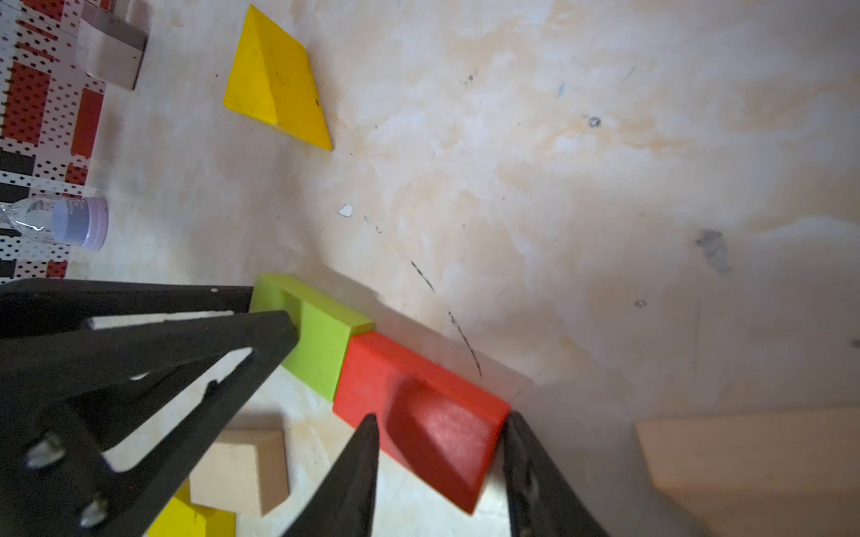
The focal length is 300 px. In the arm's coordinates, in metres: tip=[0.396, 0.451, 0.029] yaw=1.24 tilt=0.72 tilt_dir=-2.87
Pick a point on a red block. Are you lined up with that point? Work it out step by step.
Red block: at (419, 394)
Going straight down, the gripper lands at: (433, 436)
Offset right in the image ≈ -0.005 m
Offset up in the image ≈ 0.011 m
Image right, in the arm's axes = (cos(yaw), sin(yaw)) = (cos(1.24), sin(1.24)) = (0.325, 0.946)
Image up, in the arm's axes = (-sin(yaw), cos(yaw)) = (-0.946, 0.325)
Move = offset right × image right + offset up × image up = -0.005 × (0.325, 0.946) + 0.011 × (-0.946, 0.325) = (-0.012, -0.001) m
New position = tip + move = (0.396, 0.451) + (-0.012, -0.001) = (0.384, 0.450) m
Length of the move = √((-0.012)² + (-0.001)²) = 0.012 m
Lined up (within 0.02 m)? 0.012 < 0.02, so yes
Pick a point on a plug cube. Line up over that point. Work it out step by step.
Plug cube: at (112, 51)
Going straight down, the gripper lands at: (433, 436)
Offset right in the image ≈ -0.266 m
Offset up in the image ≈ 0.211 m
Image right, in the arm's axes = (cos(yaw), sin(yaw)) = (cos(1.24), sin(1.24)) = (0.325, 0.946)
Image up, in the arm's axes = (-sin(yaw), cos(yaw)) = (-0.946, 0.325)
Move = offset right × image right + offset up × image up = -0.266 × (0.325, 0.946) + 0.211 × (-0.946, 0.325) = (-0.286, -0.183) m
New position = tip + move = (0.396, 0.451) + (-0.286, -0.183) = (0.110, 0.268) m
Length of the move = √((-0.286)² + (-0.183)²) = 0.340 m
Lined up already (within 0.02 m)? 0.340 ≥ 0.02, so no
